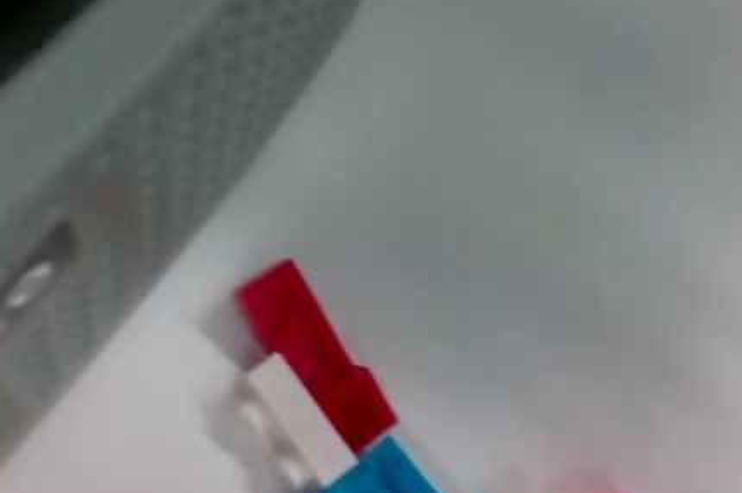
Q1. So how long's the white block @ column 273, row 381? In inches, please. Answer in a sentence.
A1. The overall length of the white block @ column 273, row 381 works out to 1.2 inches.

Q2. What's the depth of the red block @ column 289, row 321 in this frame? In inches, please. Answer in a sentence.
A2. The red block @ column 289, row 321 lies at roughly 10.2 inches from the camera.

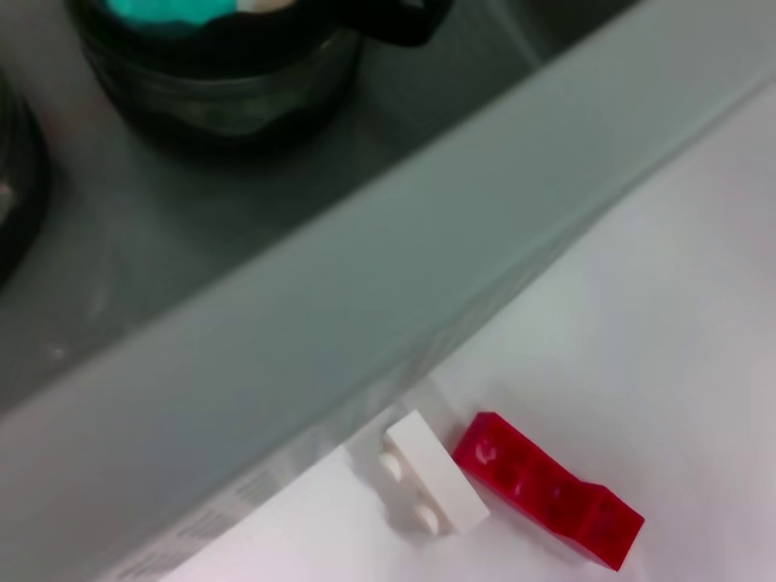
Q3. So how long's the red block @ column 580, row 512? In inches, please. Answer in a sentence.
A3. The overall length of the red block @ column 580, row 512 works out to 1.9 inches.

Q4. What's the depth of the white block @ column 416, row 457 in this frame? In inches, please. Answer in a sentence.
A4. The white block @ column 416, row 457 lies at roughly 7.1 inches from the camera.

